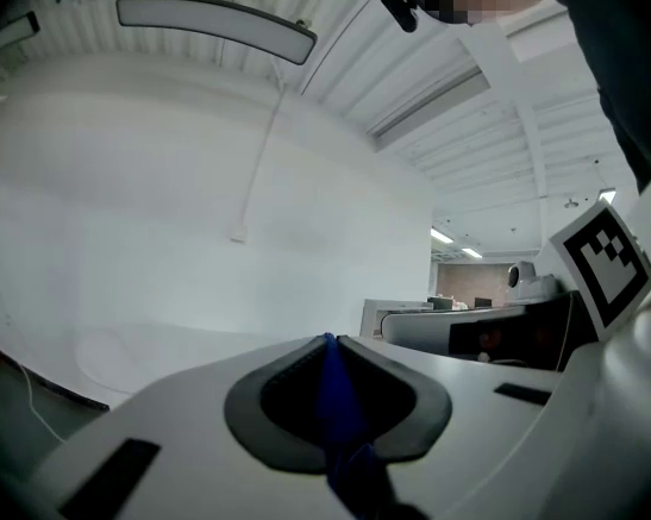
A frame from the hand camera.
**Pixel column 423, row 236 closer than 3.6 m to the lens? Reply YES or NO.**
YES

**Which is closer: pixel column 439, row 179, pixel column 400, row 186?**
pixel column 400, row 186

**distance camera pixel column 370, row 268
Use metres. Just the number.**
1.45

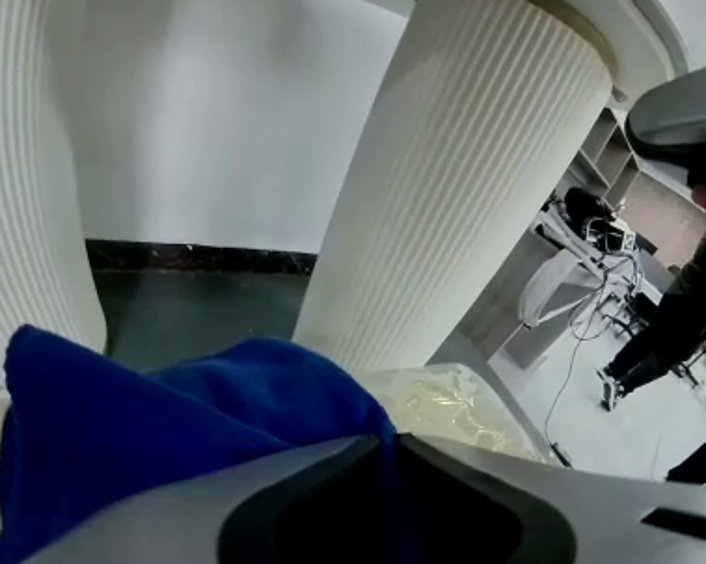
**Pixel column 608, row 322 closer than 5 m to the lens? Reply YES or NO.**
YES

**Which is closer: pixel column 513, row 125, pixel column 554, row 203?**
pixel column 513, row 125

**distance camera pixel column 291, row 121
Use metres. Just the number.**
0.60

